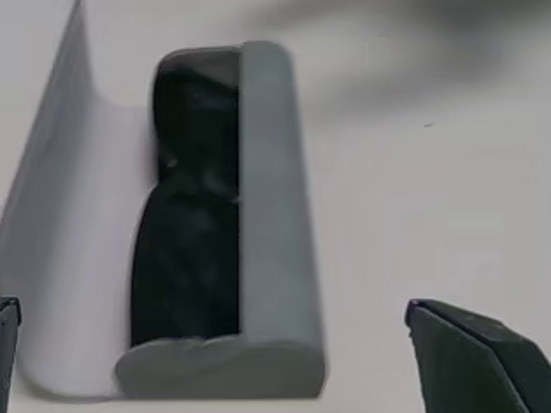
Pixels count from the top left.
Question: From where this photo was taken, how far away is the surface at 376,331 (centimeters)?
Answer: About 20.4cm.

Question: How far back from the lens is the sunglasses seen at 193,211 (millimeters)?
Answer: 211mm or so.

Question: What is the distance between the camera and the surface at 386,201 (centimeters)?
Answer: The surface at 386,201 sits about 24.7cm away.

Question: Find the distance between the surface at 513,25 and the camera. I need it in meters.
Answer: 0.334m, roughly.

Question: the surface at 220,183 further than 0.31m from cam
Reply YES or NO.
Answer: NO.

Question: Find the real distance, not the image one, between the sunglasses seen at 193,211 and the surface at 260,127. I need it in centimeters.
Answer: 4.6cm or so.

